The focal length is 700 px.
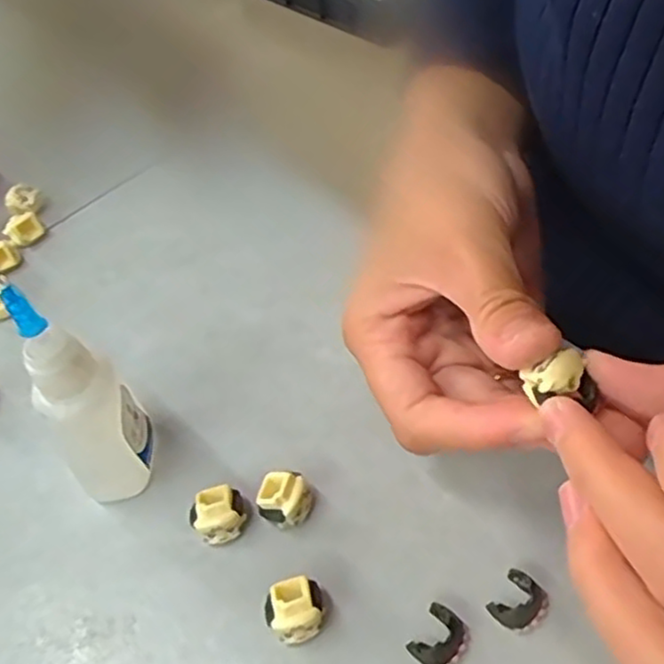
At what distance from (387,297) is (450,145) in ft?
0.188

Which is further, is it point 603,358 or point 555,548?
point 555,548

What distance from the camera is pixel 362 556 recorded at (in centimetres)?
22.4

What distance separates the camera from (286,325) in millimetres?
284

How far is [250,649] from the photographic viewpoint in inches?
8.31

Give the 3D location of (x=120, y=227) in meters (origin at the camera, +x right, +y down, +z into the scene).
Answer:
(-0.098, -0.049, 0.331)

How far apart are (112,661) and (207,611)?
0.029m

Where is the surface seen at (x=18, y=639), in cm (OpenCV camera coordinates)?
(-9.3, 9.1, 22.3)

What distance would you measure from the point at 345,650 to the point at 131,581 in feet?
0.229

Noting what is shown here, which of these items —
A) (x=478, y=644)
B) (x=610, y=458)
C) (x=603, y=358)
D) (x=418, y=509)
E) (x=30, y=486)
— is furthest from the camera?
(x=30, y=486)

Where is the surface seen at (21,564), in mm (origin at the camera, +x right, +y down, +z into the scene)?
(-98, 73, 236)

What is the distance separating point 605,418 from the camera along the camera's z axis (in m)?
0.175

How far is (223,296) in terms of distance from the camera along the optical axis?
0.977 ft

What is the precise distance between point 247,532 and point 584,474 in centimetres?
12.0

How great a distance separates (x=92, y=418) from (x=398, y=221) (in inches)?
4.34

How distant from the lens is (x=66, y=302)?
0.996 ft

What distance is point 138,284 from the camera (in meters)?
0.308

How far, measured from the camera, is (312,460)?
244 millimetres

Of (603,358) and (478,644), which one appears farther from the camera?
(478,644)

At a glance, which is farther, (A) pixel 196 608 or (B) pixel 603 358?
(A) pixel 196 608

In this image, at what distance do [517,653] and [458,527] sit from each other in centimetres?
3.9

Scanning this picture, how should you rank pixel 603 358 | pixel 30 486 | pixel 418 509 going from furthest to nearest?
pixel 30 486, pixel 418 509, pixel 603 358

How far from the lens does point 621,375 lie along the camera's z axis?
169 millimetres
